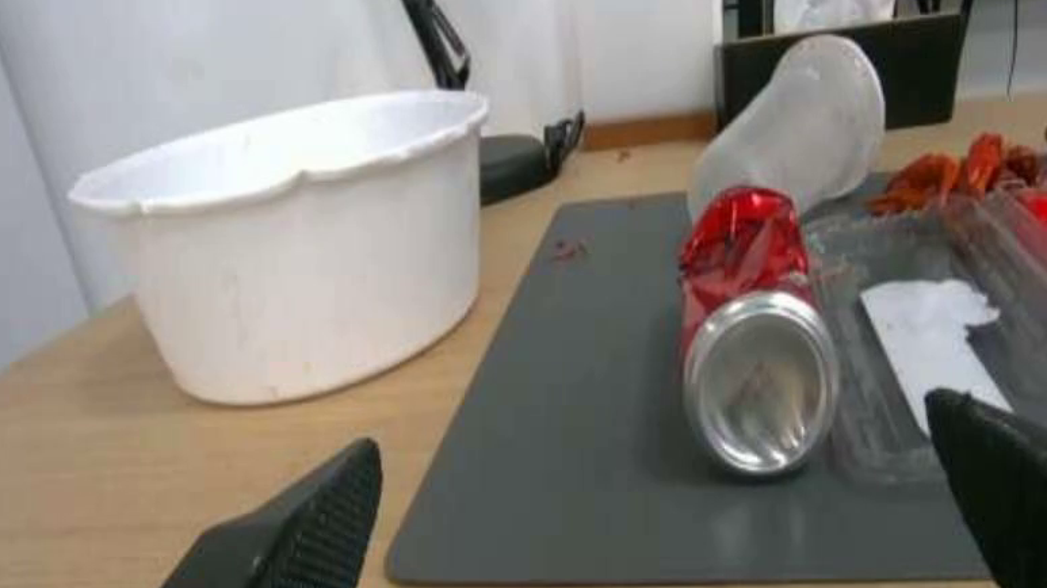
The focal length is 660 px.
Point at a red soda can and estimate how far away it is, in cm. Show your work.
Position in the image: (756, 338)
Opposite edges: (682, 333), (827, 329)
Size in the image = √((827 - 682)² + (333 - 329)²) = 145 px
Actual size ≈ 5.1 cm
Distance from the camera = focal length · actual size / size in the image = 660 · 5.1 / 145 = 23.2 cm
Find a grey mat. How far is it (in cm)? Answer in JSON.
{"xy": [581, 428], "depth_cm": 29.4}
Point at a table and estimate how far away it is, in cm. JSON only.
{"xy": [107, 483], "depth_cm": 31.7}
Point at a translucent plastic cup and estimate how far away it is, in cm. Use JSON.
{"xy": [798, 121], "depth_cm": 44.1}
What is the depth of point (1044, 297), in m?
0.292
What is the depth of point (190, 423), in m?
0.355
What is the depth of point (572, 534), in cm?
23.9
